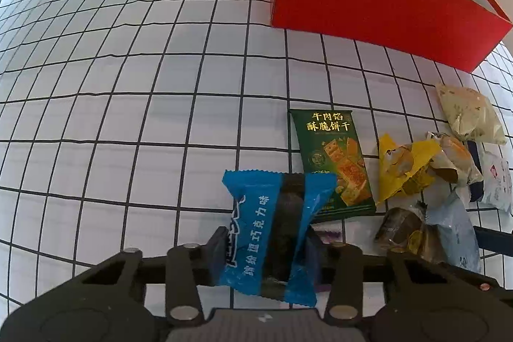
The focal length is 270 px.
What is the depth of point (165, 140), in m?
0.191
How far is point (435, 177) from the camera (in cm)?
20.5
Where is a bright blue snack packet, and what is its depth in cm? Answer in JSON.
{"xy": [276, 207], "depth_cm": 13.3}
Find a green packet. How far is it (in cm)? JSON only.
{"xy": [326, 135], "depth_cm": 19.3}
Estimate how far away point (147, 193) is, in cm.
17.5
